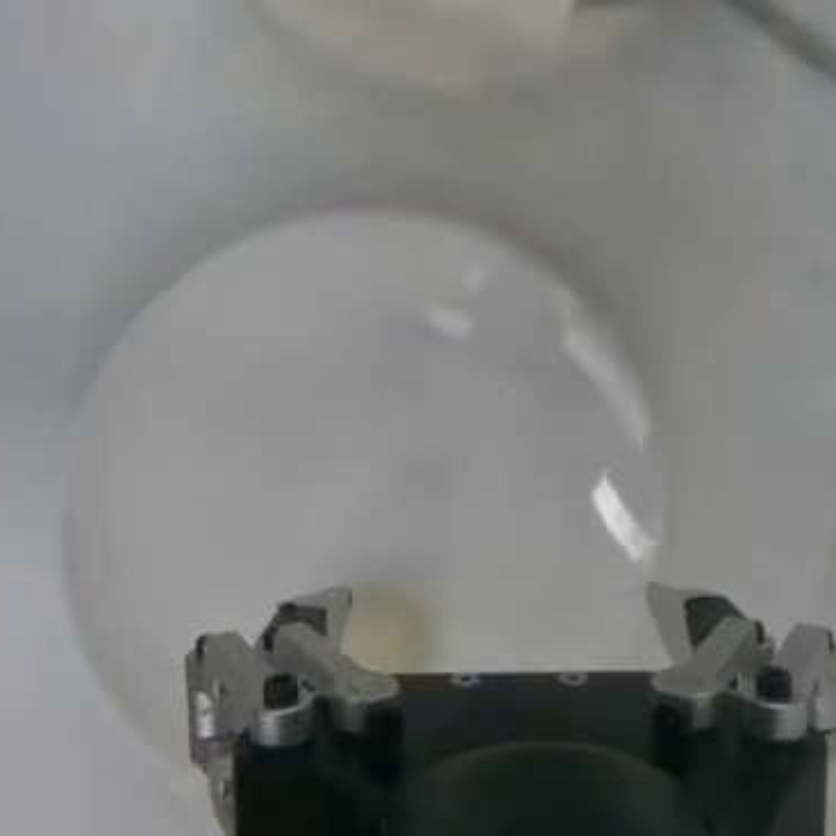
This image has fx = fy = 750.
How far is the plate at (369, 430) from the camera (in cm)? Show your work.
Physical size ≈ 30.4 cm
Edge pixels: (68, 519), (647, 411)
Size in the image = √((647 - 68)² + (519 - 411)²) = 589 px
Depth = focal length · physical size / size in the image = 750 · 30.4 / 589 = 38.7 cm
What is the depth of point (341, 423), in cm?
39.1
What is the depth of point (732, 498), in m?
0.463
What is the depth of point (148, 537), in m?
0.369
